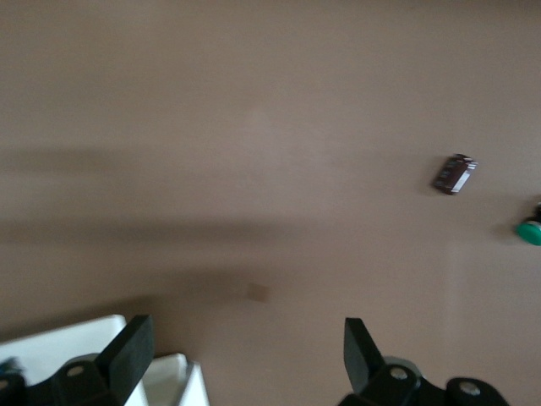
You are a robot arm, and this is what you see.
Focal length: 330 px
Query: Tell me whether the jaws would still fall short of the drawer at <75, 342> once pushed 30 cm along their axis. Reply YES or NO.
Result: NO
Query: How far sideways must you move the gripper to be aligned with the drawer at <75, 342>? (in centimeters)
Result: left by 17.5 cm
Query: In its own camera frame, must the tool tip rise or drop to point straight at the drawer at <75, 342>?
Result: down
